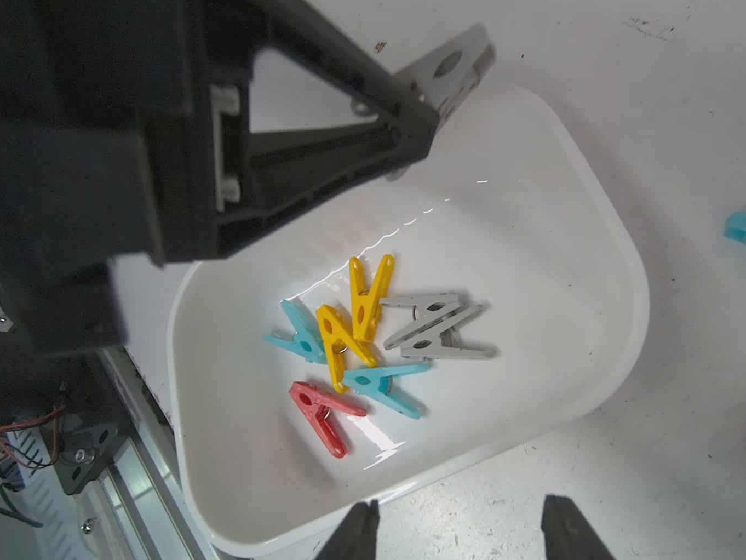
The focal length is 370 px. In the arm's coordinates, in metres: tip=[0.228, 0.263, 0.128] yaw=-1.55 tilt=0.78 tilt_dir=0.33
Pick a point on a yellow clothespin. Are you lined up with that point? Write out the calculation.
Yellow clothespin: at (363, 298)
Where the gripper would land if it went straight down: (498, 458)
Error right in the image ~ -0.081 m
Error up in the image ~ 0.089 m
Image right, in the arm's axes = (cos(yaw), sin(yaw)) = (cos(-1.55), sin(-1.55)) = (0.021, -1.000)
Image up, in the arm's axes = (-sin(yaw), cos(yaw)) = (1.000, 0.021)
Move = error right * image right + error up * image up = -0.081 * (0.021, -1.000) + 0.089 * (1.000, 0.021) = (0.087, 0.083) m
Goal = tip + move = (0.228, 0.263) + (0.087, 0.083) = (0.315, 0.346) m
Distance to move = sqrt(0.087**2 + 0.083**2) = 0.120 m
Lined up (within 0.02 m)? 0.120 >= 0.02, so no
